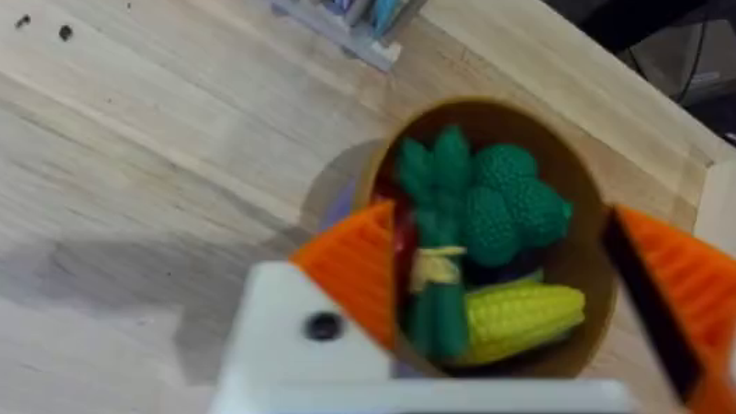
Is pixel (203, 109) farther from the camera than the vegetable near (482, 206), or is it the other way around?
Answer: pixel (203, 109)
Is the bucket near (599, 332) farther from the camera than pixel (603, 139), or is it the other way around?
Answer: pixel (603, 139)
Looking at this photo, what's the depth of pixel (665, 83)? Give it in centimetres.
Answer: 167.0
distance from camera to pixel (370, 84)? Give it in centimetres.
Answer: 33.4
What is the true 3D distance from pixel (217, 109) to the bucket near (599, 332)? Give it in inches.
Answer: 9.1
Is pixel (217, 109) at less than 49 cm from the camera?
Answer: yes
